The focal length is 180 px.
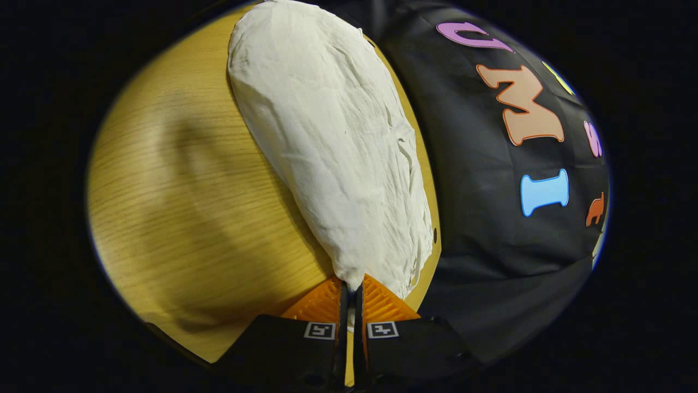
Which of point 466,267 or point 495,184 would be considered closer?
point 495,184

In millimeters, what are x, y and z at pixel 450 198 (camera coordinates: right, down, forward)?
(388, -8, 598)

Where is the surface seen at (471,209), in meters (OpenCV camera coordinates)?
(0.458, 0.039, 0.548)

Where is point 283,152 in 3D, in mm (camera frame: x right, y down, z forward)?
(-41, -34, 99)

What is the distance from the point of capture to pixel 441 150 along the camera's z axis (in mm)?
576

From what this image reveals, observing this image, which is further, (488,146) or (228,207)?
(488,146)

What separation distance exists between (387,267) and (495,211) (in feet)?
1.890

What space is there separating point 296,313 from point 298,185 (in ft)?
0.292

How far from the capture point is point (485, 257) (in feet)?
1.802

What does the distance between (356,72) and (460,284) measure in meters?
0.950

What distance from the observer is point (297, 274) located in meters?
0.107

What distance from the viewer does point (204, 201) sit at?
68 mm

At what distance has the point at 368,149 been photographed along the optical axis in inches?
7.42

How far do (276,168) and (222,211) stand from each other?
0.152 feet

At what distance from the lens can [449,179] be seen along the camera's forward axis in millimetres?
585

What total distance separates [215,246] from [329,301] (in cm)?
7.7

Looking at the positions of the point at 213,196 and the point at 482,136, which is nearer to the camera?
the point at 213,196

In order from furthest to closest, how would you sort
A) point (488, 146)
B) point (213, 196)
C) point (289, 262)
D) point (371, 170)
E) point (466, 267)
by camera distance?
point (466, 267), point (488, 146), point (371, 170), point (289, 262), point (213, 196)

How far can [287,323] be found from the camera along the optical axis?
2.39 inches

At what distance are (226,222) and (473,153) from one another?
0.695 m

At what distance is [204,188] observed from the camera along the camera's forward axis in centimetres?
6.8

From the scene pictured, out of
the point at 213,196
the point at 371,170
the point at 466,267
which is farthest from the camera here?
the point at 466,267

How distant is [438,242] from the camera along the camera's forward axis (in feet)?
1.977
